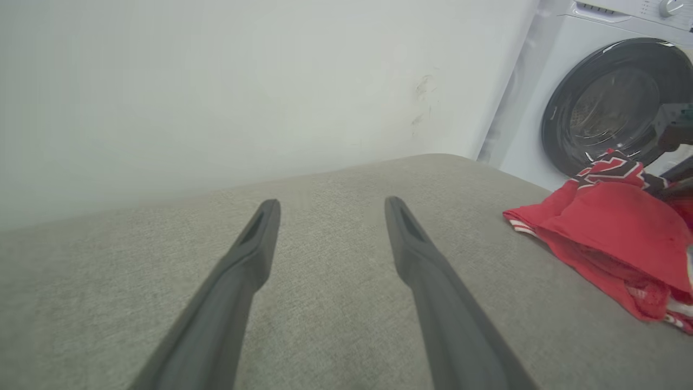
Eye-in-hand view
Less than 200 mm between the lens and pixel (249,83)? -> No.
which one closer to camera, pixel (292,128) or pixel (76,359)? -> pixel (76,359)
What's the spatial distance between pixel (124,72) and pixel (406,132) in millimeters? Number only. -> 625
How far is pixel (140,274) away from pixel (100,24) in millimeters? Number only. -> 327
Compute the depth of pixel (100,24) in camera coordinates. Measure in millimeters. Number only. -> 306
I'd like the distance from the camera to pixel (124,72). Measure in millimeters. Number only. -> 341
nearer the camera? pixel (140,274) or pixel (406,132) -> pixel (140,274)
